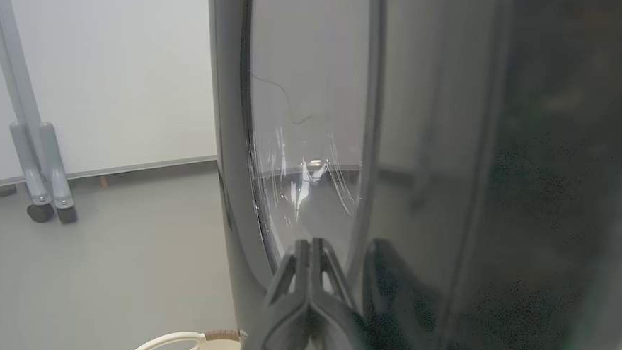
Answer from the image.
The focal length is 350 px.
the point at x=76, y=240 distance from lens:
87.3 centimeters
lens-to-point at x=73, y=198 distance:
107.7 centimeters
distance camera to the point at x=68, y=66:
98.7 centimeters
the point at x=168, y=46 z distance from camera:
111.0 centimeters
farther from lens, the point at x=117, y=66 or the point at x=208, y=141:
the point at x=208, y=141
depth to the point at x=6, y=175:
100.6 centimeters
Euclidean the point at x=73, y=198–the point at x=6, y=175:
18.2 centimeters
